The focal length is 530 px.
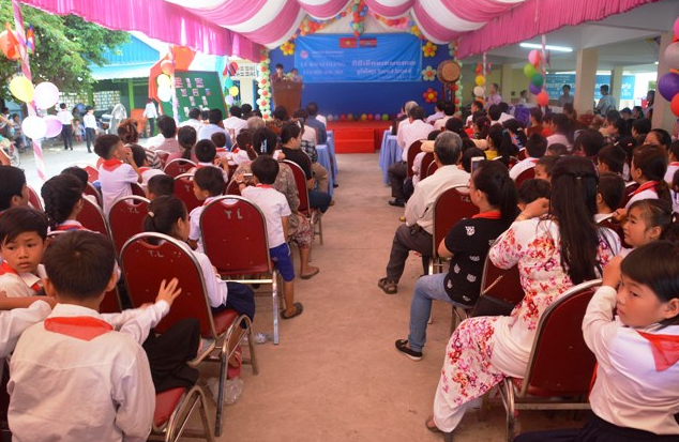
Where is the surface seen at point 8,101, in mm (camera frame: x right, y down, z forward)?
(-8850, -3203, 14102)

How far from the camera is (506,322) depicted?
1939mm

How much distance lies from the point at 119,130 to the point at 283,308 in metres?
2.71

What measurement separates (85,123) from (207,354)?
1336 centimetres

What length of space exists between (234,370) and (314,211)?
2.04 metres

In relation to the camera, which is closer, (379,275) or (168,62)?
(379,275)

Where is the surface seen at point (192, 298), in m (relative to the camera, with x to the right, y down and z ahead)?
(-0.57, 0.30, 2.03)

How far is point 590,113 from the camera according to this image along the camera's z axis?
945 centimetres

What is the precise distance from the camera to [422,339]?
279 cm

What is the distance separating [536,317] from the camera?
1.82 meters

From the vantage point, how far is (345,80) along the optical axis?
14078 mm

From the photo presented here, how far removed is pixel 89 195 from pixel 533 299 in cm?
282

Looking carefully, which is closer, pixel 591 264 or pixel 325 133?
pixel 591 264

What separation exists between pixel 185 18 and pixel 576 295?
7.59 metres

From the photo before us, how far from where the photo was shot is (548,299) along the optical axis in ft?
5.94

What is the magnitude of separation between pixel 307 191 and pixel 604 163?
215 centimetres

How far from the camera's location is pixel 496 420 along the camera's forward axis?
2.29m

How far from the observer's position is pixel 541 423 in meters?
2.26

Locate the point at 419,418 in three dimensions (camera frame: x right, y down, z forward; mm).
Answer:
(350, 869, 2316)

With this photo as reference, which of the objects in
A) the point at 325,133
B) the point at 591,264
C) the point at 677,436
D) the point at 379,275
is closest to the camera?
the point at 677,436

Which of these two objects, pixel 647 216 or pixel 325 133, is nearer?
pixel 647 216

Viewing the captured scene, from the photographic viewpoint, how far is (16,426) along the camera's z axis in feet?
4.42

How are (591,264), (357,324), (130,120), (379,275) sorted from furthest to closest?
(130,120)
(379,275)
(357,324)
(591,264)
